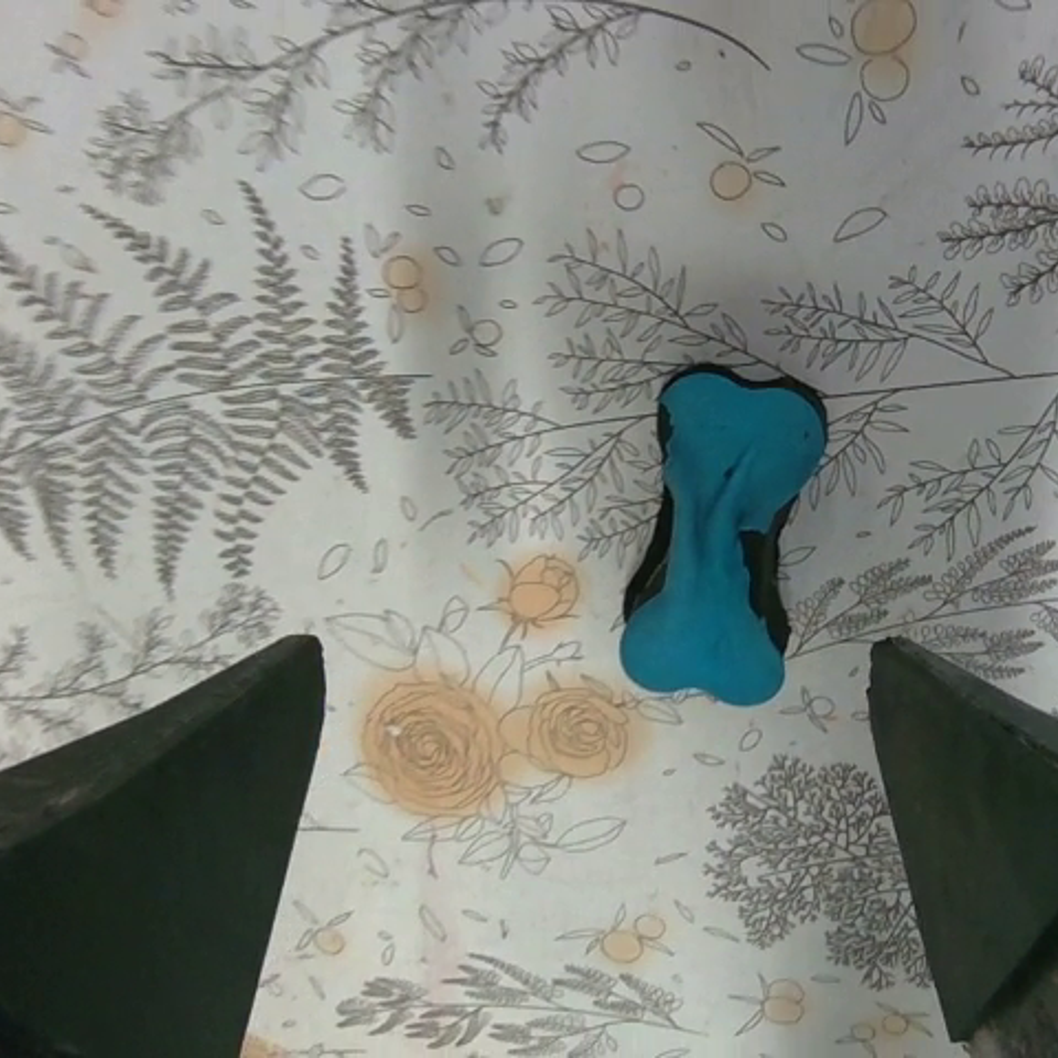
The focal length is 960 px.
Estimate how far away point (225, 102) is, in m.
0.220
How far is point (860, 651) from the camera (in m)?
0.232
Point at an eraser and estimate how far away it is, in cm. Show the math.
Location: (726, 541)
Edge pixels: (696, 692), (749, 381)
Apparent span = sqrt((749 - 696)**2 + (692 - 381)**2) = 315 px
Actual span ~ 6.9 cm
Distance from the camera = focal length * actual span / apparent span = 960 * 6.9 / 315 = 21.0 cm
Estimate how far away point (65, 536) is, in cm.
26.1
